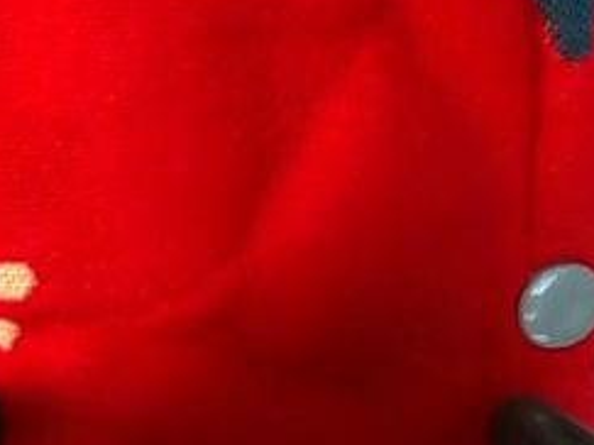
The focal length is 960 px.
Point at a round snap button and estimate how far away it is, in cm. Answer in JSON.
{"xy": [556, 319], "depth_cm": 14.3}
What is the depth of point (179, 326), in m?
0.138
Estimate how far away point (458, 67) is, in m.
0.131
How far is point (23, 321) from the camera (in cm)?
14.0
